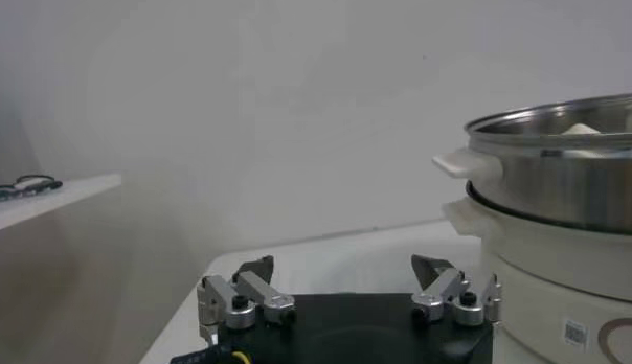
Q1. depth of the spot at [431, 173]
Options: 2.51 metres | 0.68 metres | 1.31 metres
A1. 0.68 metres

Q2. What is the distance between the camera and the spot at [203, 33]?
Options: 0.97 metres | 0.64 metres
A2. 0.64 metres

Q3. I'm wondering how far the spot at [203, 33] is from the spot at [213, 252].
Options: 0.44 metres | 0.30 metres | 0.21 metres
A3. 0.44 metres

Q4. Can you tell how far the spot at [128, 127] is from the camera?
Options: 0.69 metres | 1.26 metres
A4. 0.69 metres

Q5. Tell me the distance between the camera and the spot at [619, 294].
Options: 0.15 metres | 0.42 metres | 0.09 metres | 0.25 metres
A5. 0.25 metres

